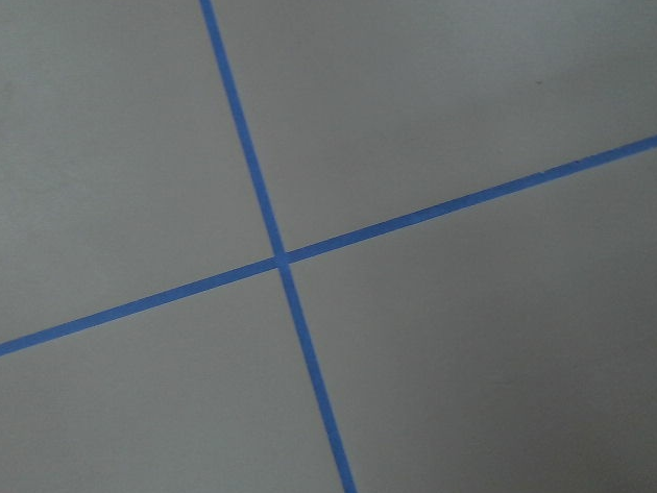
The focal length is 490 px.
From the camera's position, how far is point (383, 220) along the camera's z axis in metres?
0.419

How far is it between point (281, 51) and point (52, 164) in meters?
0.229

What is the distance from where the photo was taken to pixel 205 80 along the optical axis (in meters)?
0.437

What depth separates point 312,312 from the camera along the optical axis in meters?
0.414

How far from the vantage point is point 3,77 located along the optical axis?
1.461 feet

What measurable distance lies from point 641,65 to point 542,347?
0.261 m

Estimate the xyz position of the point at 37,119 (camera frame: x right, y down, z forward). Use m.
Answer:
(-0.265, -0.116, 0.440)

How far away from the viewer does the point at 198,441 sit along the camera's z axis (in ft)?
1.340

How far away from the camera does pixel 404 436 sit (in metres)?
0.402

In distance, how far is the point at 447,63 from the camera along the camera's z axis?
43.0 centimetres

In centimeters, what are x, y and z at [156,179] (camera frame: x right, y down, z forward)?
(-15.2, -5.9, 43.0)

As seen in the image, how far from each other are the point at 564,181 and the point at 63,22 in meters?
0.474

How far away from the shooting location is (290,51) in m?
0.436

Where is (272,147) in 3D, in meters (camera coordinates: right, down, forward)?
(-0.049, -0.087, 0.429)

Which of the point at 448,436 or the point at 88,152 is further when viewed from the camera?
the point at 88,152

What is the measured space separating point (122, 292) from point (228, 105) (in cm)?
18.9

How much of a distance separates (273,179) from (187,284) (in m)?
0.118

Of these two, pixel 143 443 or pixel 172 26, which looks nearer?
pixel 143 443

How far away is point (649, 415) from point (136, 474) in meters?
0.429

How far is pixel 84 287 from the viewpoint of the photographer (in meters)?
0.424
